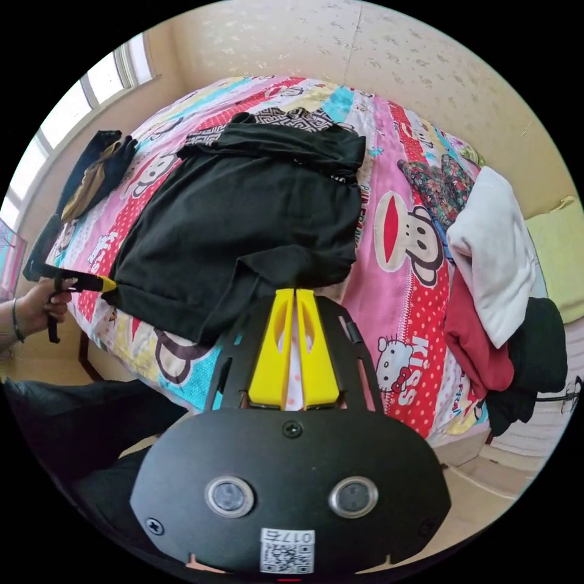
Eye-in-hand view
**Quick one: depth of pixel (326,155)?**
about 27.9 cm

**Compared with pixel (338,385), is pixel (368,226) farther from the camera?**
yes

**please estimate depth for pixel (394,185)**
about 30.2 cm

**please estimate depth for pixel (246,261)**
about 21.5 cm

